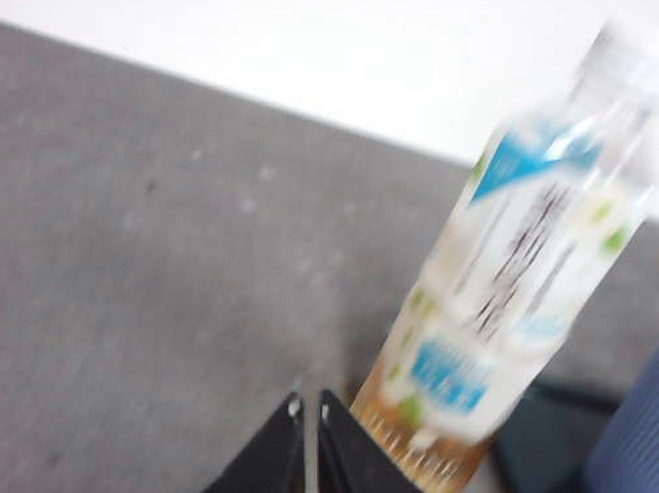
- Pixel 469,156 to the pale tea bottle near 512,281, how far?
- about 591 millimetres
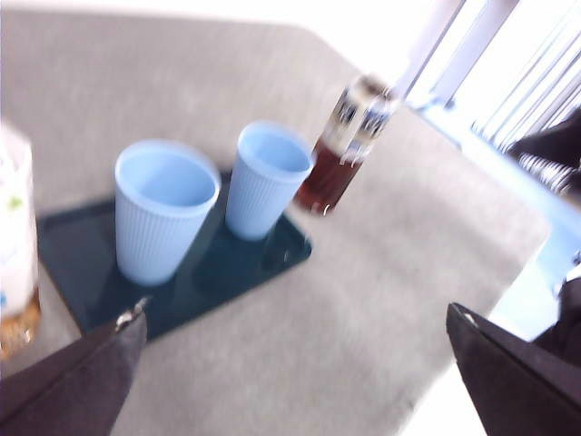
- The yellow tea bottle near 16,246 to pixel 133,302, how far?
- about 133 millimetres
